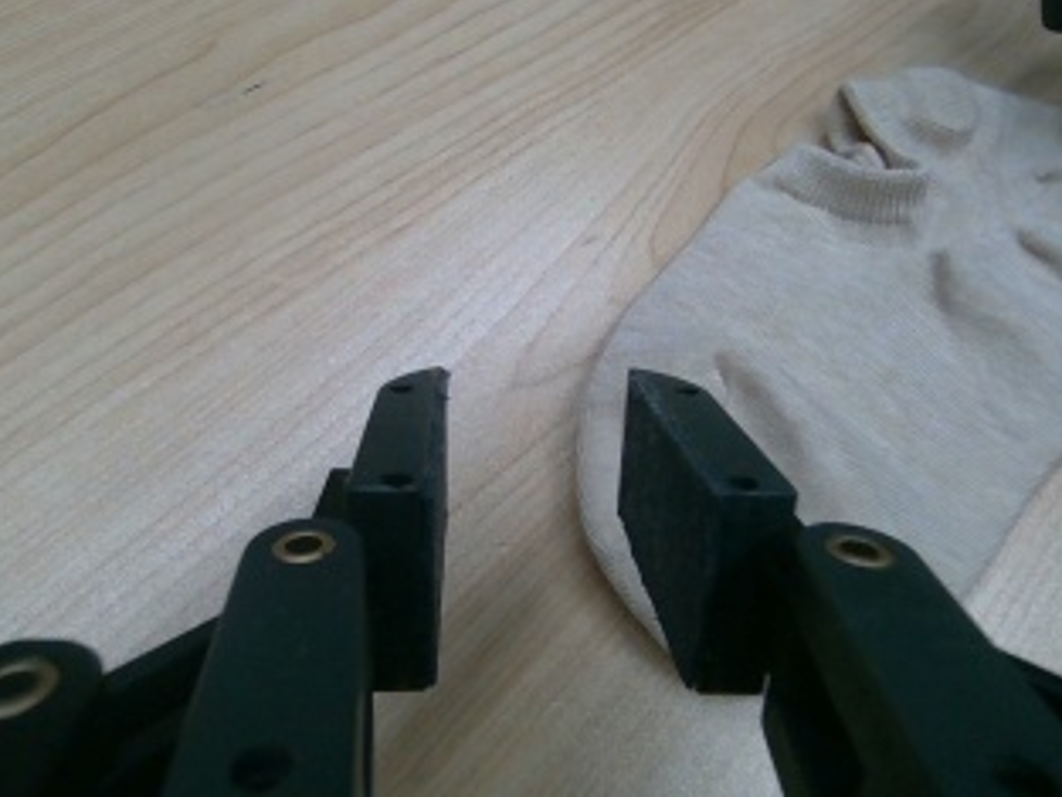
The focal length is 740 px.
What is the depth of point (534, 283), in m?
0.165
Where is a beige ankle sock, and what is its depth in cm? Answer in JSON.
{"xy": [897, 303], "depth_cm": 16.0}
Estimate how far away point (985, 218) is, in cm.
17.0
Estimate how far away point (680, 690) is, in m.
0.125
